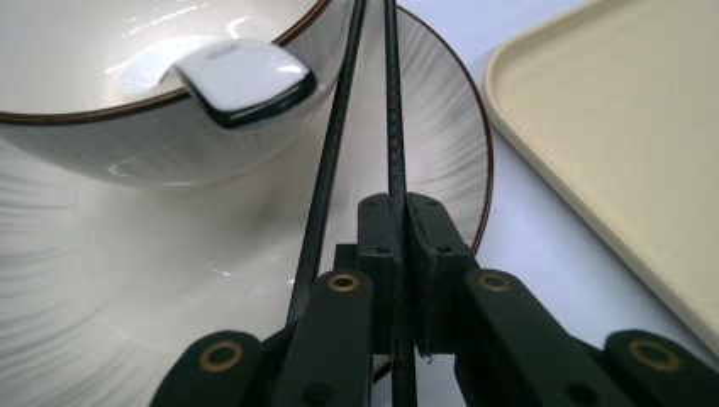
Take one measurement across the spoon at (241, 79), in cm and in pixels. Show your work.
Physical size ≈ 1.6 cm
Endpoints: (200, 101), (291, 55)
Apparent size = √((291 − 200)² + (101 − 55)²) = 102 px
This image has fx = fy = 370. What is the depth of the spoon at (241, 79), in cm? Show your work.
Depth = focal length × physical size ÷ apparent size = 370 × 1.6 ÷ 102 = 5.8 cm
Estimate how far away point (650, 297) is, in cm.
12.2
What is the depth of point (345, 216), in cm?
13.5
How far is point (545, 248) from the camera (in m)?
0.132
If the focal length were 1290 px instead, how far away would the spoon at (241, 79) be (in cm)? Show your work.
Depth = focal length × physical size ÷ apparent size = 1290 × 1.6 ÷ 102 = 20.2 cm
